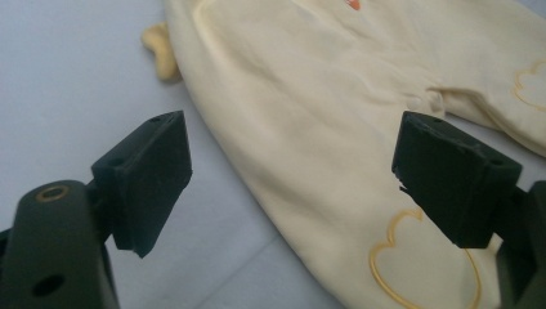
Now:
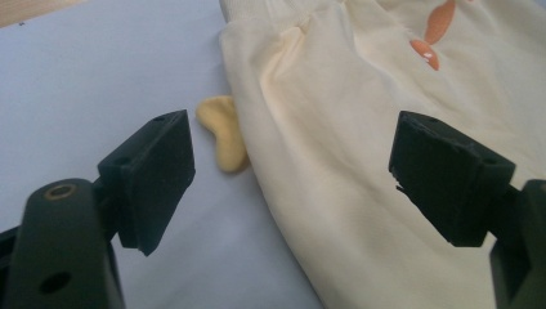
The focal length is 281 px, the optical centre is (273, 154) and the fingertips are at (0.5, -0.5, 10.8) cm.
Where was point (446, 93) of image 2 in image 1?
[361, 23]
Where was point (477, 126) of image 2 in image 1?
[387, 50]
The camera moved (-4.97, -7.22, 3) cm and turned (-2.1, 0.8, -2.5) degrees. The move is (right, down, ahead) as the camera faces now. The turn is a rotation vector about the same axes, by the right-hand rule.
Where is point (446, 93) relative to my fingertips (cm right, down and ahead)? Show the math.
Same point in image 1: (361, 23)
Lens distortion: small
Corrected for the turn = (361, 23) rotated by (2.1, -0.8, 2.5) degrees = (364, 15)
Disparity in x = 364 - 446 = -82 px
Pixels from centre = 364 - 273 = 91 px
Depth = (focal length × move right - pixels from centre × move ahead) / disparity = (281 × (-4.97) - 91 × 3) / (-82) = (-1396.57 - 273) / (-82) = -1669.57 / (-82) = 20.4 cm
Right of the camera ≈ 12.7 cm
Down from the camera ≈ -4.5 cm
Offset = (right, down, depth) - fingertips = (12.7, -4.5, 20.4) - (0.5, -0.5, 10.8) = (12.2, -4.0, 9.6) cm
Between the fingers? no
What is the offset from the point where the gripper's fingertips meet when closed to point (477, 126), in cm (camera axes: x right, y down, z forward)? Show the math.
Same point in image 1: (387, 50)
Lens distortion: small
Corrected for the turn = (387, 50) rotated by (2.1, -0.8, 2.5) degrees = (389, 44)
Disparity in x = 389 - 477 = -88 px
Pixels from centre = 389 - 273 = 116 px
Depth = (focal length × move right - pixels from centre × move ahead) / disparity = (281 × (-4.97) - 116 × 3) / (-88) = (-1396.57 - 348) / (-88) = -1744.57 / (-88) = 19.8 cm
Right of the camera ≈ 14.5 cm
Down from the camera ≈ -2.0 cm
Offset = (right, down, depth) - fingertips = (14.5, -2.0, 19.8) - (0.5, -0.5, 10.8) = (14.0, -1.5, 9.0) cm
Between the fingers? no
